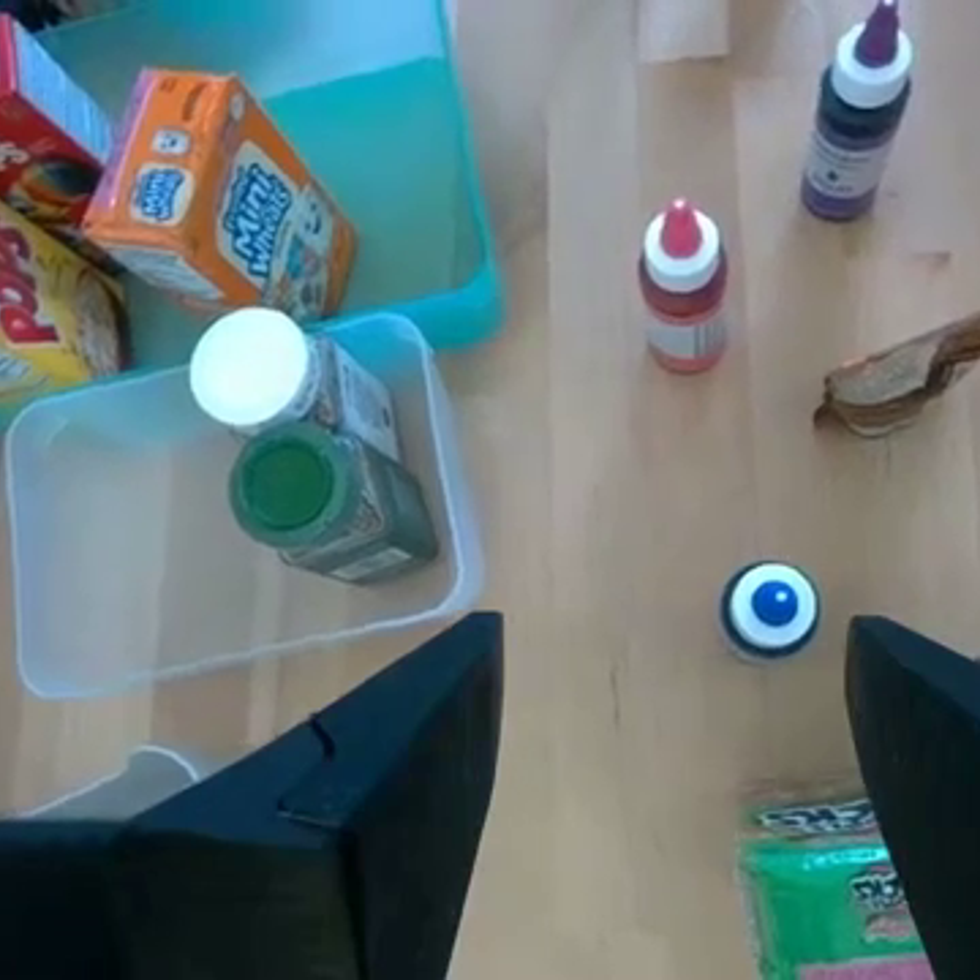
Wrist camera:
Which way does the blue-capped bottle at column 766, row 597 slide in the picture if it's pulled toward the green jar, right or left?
left
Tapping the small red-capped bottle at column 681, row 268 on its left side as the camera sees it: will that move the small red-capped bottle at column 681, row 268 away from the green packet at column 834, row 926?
no
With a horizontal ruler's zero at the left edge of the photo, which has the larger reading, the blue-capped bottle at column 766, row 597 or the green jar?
the blue-capped bottle
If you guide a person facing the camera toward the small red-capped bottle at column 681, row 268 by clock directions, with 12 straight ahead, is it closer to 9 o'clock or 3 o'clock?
9 o'clock
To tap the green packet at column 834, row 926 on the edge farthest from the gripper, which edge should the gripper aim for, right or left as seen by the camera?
right
